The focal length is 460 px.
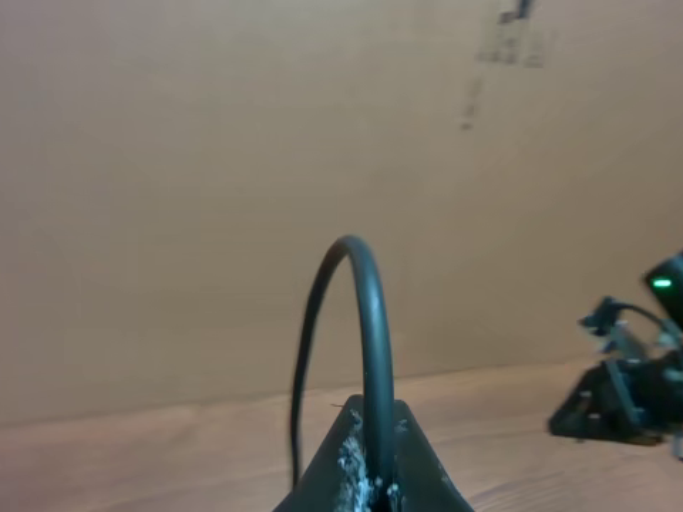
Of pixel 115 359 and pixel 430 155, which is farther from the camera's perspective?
pixel 115 359

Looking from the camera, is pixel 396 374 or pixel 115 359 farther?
pixel 396 374

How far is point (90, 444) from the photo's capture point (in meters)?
0.763

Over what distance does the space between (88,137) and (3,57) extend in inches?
4.30

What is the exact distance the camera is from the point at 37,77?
0.554 m

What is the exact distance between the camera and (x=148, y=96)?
586 mm

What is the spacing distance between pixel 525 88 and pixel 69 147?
2.069 feet

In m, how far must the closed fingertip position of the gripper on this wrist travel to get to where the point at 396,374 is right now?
0.874

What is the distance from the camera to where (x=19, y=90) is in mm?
558

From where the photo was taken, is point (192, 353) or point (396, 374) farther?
point (396, 374)

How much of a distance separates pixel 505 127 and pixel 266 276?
447mm

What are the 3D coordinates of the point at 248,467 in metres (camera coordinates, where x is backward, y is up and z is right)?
(-0.743, -0.334, -0.145)

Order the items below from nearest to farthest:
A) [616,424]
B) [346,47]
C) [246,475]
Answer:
[616,424] < [346,47] < [246,475]

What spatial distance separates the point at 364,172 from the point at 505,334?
0.497 m

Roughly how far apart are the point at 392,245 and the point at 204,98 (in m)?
0.359

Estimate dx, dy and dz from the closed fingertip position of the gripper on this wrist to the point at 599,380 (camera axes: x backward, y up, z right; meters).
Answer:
(-0.307, -0.080, 0.229)

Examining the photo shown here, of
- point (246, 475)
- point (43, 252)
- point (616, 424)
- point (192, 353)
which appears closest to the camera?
point (616, 424)

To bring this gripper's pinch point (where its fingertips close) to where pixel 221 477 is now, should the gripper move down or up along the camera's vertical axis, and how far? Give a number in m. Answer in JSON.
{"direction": "down", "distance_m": 0.307}

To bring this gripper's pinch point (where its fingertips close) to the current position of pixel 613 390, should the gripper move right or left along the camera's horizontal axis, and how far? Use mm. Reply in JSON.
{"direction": "right", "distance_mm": 231}

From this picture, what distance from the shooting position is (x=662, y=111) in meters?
0.747

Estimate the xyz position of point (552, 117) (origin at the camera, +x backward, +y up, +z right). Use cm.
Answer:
(-71.0, 22.3, 33.9)

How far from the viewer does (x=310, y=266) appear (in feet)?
2.502

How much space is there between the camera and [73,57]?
0.551 m

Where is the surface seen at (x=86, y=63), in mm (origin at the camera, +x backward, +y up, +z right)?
(-556, 222, -291)

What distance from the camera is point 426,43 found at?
614mm

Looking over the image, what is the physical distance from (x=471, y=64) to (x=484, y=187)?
199 mm

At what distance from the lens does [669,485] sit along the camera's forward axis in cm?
75.1
